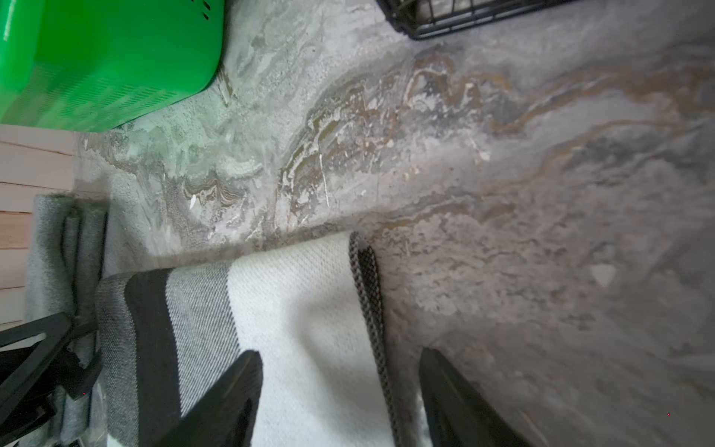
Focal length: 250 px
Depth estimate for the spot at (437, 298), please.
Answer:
0.097 metres
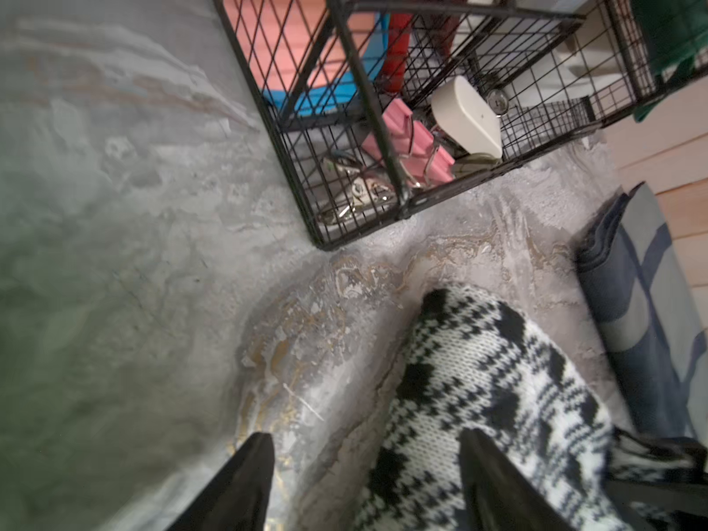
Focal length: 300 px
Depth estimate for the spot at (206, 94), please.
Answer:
0.134 metres
